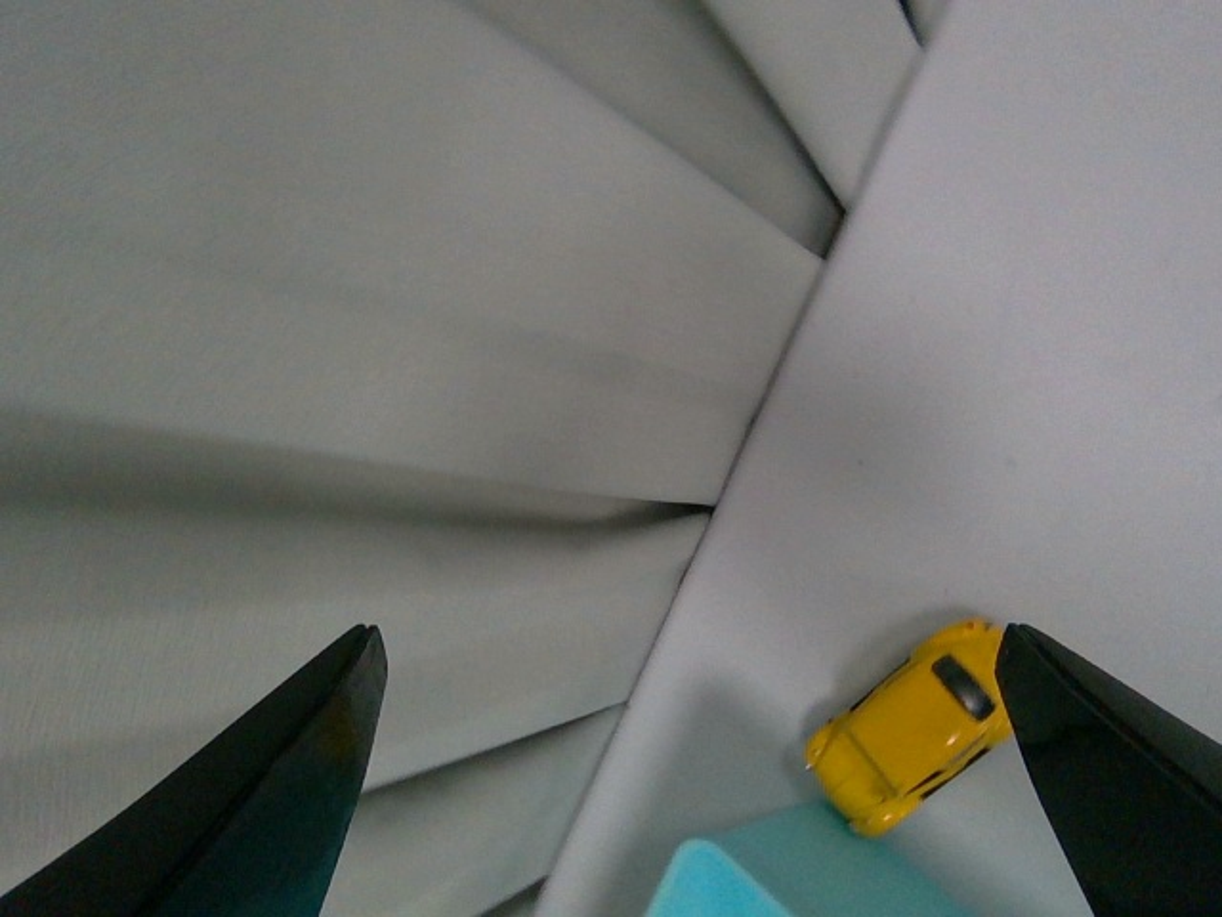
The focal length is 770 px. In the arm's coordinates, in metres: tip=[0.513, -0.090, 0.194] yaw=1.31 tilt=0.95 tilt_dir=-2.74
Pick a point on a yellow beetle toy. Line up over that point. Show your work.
Yellow beetle toy: at (911, 723)
Going straight down, the gripper lands at: (1061, 621)
Offset right in the image ≈ -0.047 m
Offset up in the image ≈ -0.041 m
Image right, in the arm's axes = (cos(yaw), sin(yaw)) = (cos(1.31), sin(1.31)) = (0.258, 0.966)
Image up, in the arm's axes = (-sin(yaw), cos(yaw)) = (-0.966, 0.258)
Move = offset right × image right + offset up × image up = -0.047 × (0.258, 0.966) + (-0.041) × (-0.966, 0.258) = (0.027, -0.056) m
Target = tip + move = (0.513, -0.090) + (0.027, -0.056) = (0.540, -0.146) m
Distance to move = √(0.027² + (-0.056)²) = 0.062 m
Lined up before the move (within 0.02 m)? 0.062 ≥ 0.02, so no
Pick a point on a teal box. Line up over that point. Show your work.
Teal box: at (764, 870)
Going straight down, the gripper lands at: (1061, 621)
Offset right in the image ≈ -0.084 m
Offset up in the image ≈ -0.091 m
Image right, in the arm's axes = (cos(yaw), sin(yaw)) = (cos(1.31), sin(1.31)) = (0.258, 0.966)
Image up, in the arm's axes = (-sin(yaw), cos(yaw)) = (-0.966, 0.258)
Move = offset right × image right + offset up × image up = -0.084 × (0.258, 0.966) + (-0.091) × (-0.966, 0.258) = (0.066, -0.105) m
Target = tip + move = (0.513, -0.090) + (0.066, -0.105) = (0.579, -0.195) m
Distance to move = √(0.066² + (-0.105)²) = 0.124 m
Lined up before the move (within 0.02 m)? 0.124 ≥ 0.02, so no
